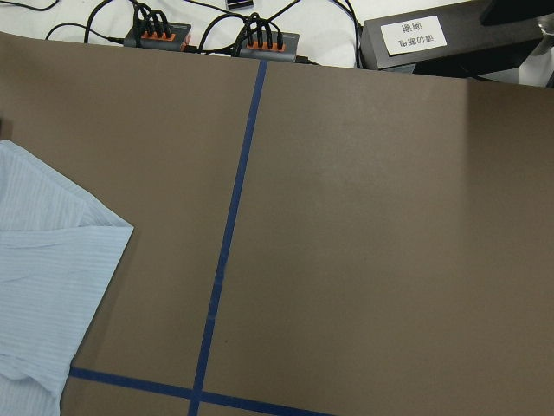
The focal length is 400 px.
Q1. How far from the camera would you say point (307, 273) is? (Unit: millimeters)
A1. Around 437 millimeters.

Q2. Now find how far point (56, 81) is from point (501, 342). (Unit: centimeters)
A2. Around 61.0 centimeters.

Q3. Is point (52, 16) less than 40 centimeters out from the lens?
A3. No.

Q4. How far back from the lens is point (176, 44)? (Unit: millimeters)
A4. Around 611 millimeters.

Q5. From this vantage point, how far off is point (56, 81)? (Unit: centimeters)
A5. Around 52.2 centimeters.

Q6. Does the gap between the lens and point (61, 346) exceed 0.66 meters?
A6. No.

